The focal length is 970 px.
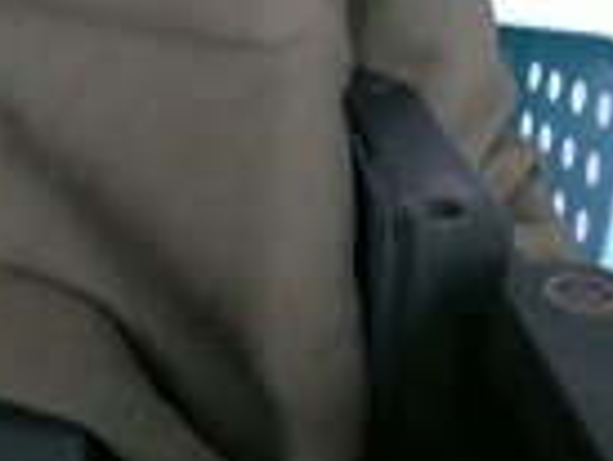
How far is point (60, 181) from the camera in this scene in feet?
0.241

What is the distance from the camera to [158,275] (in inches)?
3.00

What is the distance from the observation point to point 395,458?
8.8 cm

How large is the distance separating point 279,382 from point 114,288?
1.5 cm

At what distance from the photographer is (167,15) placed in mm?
76

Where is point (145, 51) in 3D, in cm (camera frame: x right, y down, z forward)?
(-1.3, -1.4, 7.6)

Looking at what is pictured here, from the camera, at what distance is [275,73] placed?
7.7cm

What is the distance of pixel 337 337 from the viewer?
82 millimetres

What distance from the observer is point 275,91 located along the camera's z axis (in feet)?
0.254

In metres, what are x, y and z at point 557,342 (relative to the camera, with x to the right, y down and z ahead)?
(0.018, 0.008, 0.075)

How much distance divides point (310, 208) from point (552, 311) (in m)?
0.020

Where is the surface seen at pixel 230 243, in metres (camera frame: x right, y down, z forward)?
(-0.006, 0.001, 0.077)

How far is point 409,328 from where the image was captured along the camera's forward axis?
82mm

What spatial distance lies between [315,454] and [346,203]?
21 millimetres

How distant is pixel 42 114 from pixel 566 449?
0.145ft

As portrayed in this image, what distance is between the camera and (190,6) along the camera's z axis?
0.076 metres
